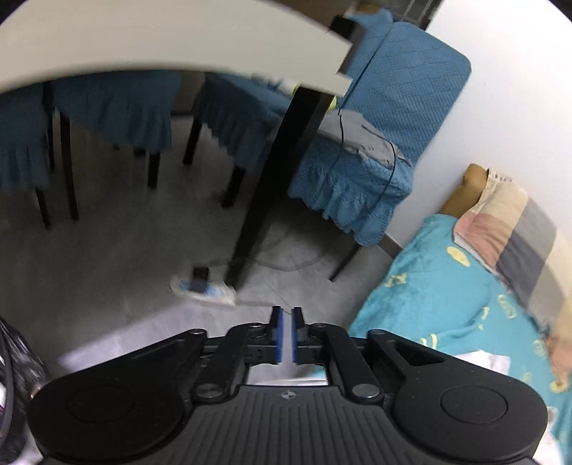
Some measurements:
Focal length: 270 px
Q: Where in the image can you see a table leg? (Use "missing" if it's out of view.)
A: x=272, y=186
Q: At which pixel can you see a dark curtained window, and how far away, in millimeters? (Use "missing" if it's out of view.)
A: missing
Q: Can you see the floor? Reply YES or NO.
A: YES
